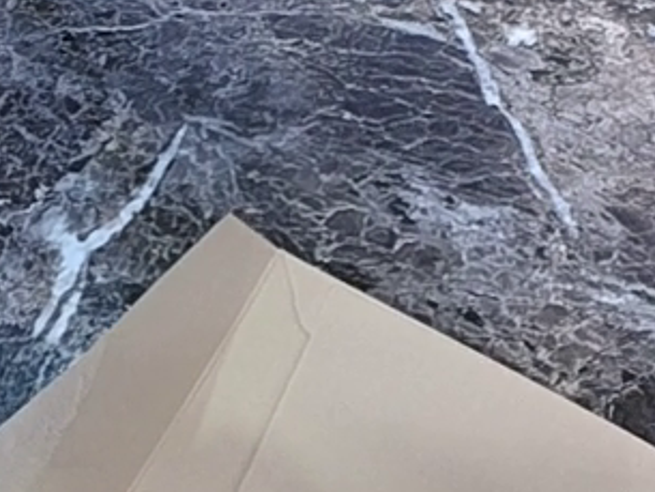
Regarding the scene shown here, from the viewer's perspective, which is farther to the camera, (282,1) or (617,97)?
(282,1)

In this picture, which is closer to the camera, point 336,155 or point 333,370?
point 333,370

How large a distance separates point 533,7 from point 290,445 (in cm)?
14.2

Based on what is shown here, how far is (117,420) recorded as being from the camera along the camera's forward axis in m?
0.16

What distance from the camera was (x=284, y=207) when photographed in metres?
0.19

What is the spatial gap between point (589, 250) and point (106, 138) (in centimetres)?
13.3

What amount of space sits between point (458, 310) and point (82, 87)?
0.13m

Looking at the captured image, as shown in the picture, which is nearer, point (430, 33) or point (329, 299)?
point (329, 299)

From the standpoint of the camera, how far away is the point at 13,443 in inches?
5.67

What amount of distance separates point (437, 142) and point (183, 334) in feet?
0.27

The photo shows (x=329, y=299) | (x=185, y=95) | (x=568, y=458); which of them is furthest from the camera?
(x=185, y=95)

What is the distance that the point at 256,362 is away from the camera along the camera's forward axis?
0.543 feet

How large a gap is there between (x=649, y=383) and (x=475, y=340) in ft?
0.14

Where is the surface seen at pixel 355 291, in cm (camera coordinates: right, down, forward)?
(0.7, 1.0, 17.2)

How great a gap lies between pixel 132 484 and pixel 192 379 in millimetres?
28

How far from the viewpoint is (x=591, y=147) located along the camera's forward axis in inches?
7.30

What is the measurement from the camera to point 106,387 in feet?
0.54

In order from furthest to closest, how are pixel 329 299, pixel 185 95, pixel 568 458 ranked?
pixel 185 95, pixel 329 299, pixel 568 458

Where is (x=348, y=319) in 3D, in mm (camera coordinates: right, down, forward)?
(5, 17, 169)

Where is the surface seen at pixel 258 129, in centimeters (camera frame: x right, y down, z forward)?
(-1.8, -3.1, 19.7)

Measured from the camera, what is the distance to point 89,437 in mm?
160

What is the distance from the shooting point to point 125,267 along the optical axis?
18.2cm

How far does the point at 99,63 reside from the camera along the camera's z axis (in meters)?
0.21
